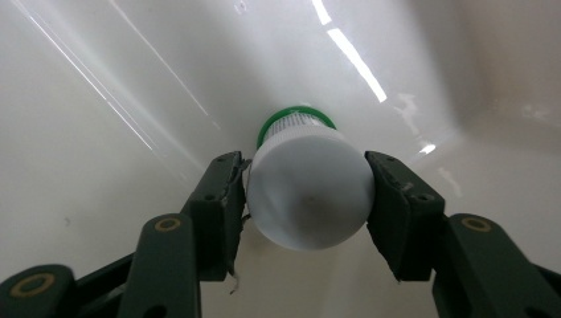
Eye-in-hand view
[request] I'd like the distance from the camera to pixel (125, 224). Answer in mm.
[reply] 161 millimeters
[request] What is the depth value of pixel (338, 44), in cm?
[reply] 12.9 centimeters
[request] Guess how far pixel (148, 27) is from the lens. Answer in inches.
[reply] 4.9 inches
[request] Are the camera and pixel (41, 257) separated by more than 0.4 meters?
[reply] no
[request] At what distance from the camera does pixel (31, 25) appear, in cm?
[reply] 12.4 centimeters
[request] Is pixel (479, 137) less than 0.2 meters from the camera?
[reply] yes
